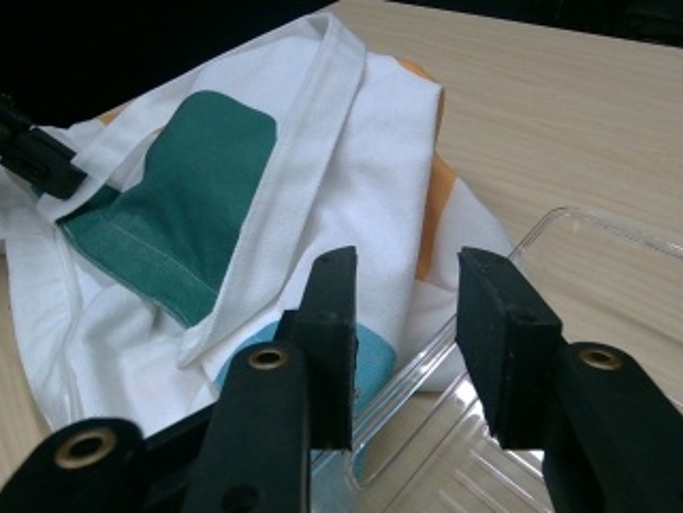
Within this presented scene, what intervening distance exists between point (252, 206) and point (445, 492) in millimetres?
139

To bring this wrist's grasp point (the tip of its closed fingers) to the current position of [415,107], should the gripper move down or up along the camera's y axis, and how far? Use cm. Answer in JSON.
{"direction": "up", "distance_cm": 7.3}

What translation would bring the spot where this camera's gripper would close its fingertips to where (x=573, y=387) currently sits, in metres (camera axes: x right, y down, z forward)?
(0.018, 0.012, -0.047)

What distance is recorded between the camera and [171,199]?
0.803 ft

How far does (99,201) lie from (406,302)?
0.718 feet

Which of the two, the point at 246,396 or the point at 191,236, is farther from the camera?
the point at 191,236

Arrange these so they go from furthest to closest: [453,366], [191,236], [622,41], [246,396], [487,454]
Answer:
1. [622,41]
2. [191,236]
3. [453,366]
4. [487,454]
5. [246,396]

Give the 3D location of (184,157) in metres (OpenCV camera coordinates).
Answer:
(-0.080, -0.051, 0.242)

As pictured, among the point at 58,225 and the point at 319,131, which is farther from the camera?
the point at 58,225

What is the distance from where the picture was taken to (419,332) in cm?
21.0

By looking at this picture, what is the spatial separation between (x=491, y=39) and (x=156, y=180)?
0.37 meters

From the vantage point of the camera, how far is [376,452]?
19.7 cm

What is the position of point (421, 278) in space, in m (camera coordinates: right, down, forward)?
(0.042, 0.012, 0.239)

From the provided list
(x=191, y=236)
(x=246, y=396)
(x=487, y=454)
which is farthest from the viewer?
(x=191, y=236)

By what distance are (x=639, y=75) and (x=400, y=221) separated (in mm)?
310

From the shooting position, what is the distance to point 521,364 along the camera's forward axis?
0.07 metres

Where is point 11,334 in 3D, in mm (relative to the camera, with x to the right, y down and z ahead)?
(-197, 47, 288)

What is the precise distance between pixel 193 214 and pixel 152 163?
4.2 cm

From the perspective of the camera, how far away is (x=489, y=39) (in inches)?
18.14

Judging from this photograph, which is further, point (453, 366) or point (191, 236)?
point (191, 236)

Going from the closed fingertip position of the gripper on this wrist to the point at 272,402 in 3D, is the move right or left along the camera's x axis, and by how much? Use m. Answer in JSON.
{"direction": "left", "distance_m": 0.024}

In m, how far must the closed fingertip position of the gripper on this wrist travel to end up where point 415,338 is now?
0.10

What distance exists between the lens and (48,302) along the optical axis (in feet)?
0.87

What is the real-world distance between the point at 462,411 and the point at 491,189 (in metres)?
0.16

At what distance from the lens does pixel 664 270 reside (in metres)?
0.23

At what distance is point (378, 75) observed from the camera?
217 mm

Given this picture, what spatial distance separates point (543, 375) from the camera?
0.07 m
